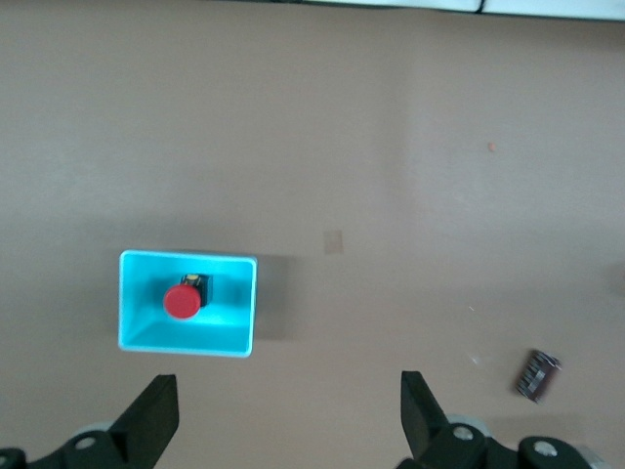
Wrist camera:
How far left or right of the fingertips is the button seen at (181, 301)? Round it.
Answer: 0.13 metres left
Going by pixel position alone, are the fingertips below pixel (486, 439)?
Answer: no
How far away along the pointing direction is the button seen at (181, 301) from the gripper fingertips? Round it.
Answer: 0.23 metres
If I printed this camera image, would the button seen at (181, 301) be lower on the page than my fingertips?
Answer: no
